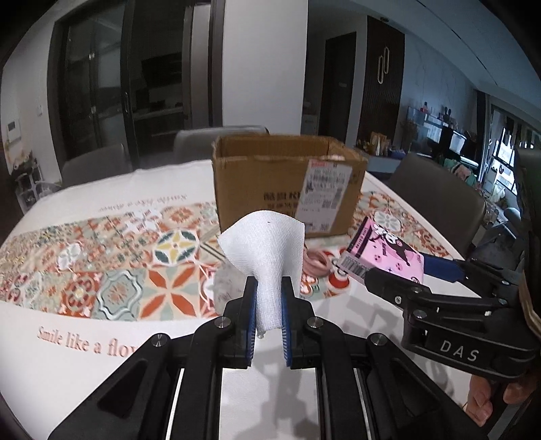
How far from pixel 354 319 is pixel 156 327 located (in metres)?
0.26

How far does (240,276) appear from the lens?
10.92 inches

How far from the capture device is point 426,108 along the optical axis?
2.00m

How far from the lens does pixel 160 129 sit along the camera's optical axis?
2.69 metres

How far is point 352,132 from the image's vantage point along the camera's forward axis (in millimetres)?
2400

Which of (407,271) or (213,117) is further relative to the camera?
(213,117)

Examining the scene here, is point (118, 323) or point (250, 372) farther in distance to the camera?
point (118, 323)

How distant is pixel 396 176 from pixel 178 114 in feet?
10.34

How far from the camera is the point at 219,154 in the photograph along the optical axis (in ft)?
1.05

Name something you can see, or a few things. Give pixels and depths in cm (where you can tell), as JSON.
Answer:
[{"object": "table", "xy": [85, 372]}, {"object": "white cloth", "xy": [267, 250], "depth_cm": 13.1}, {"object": "patterned tablecloth", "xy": [118, 271], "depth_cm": 28.2}]

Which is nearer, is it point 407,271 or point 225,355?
point 225,355

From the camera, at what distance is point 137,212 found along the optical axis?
0.42 m

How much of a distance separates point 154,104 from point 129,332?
3.79m

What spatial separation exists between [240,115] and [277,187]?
1.27 m

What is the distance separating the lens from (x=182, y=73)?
119.4 cm

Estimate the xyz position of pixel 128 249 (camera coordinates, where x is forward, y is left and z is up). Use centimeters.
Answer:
(32.4, 26.0, -3.5)

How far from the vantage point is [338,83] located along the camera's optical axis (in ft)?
7.97

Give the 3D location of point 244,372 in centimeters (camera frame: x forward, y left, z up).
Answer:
(18.8, 2.6, -15.4)
